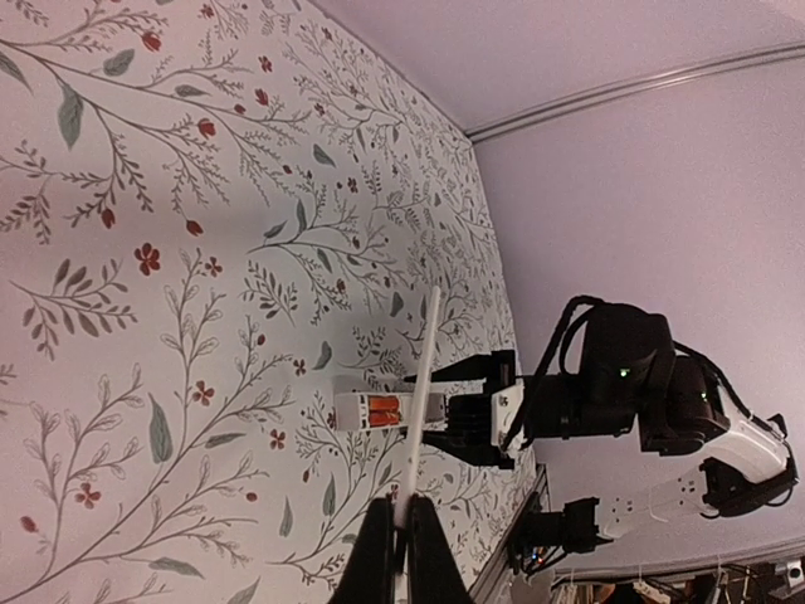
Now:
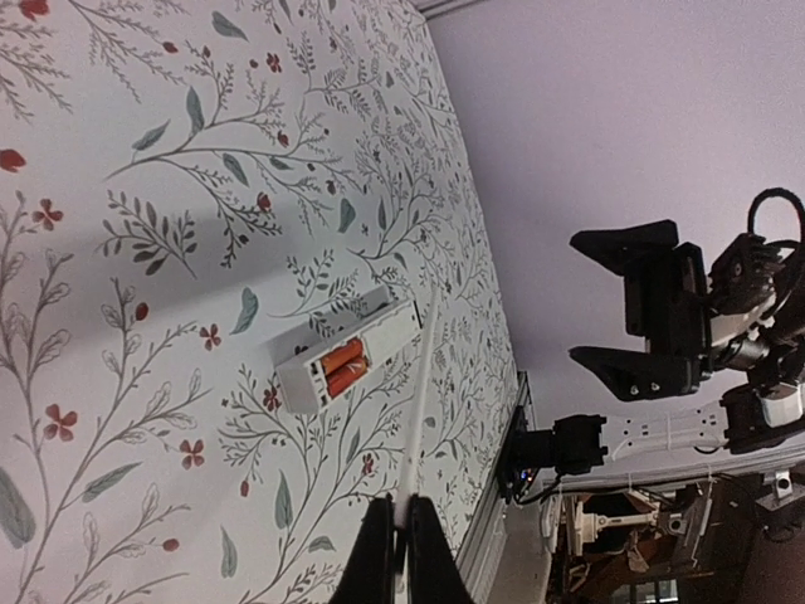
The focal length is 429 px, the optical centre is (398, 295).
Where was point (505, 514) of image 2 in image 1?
[511, 582]
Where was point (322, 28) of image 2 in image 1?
[387, 157]
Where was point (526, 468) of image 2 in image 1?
[537, 546]
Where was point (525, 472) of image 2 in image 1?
[535, 550]
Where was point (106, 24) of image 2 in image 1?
[249, 148]
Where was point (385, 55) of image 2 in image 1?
[435, 179]
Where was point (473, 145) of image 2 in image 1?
[508, 257]
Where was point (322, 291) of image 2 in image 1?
[375, 355]
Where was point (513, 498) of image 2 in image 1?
[521, 569]
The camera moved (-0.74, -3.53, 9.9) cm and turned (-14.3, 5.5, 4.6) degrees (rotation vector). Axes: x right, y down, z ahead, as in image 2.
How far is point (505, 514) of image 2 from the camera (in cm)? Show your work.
In image 1: (511, 582)
Lens distortion: too large to triangulate
Depth by eye ≈ 55.9 cm
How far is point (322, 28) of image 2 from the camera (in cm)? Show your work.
In image 1: (387, 157)
Lens distortion: too large to triangulate
Depth by eye ≈ 32.7 cm
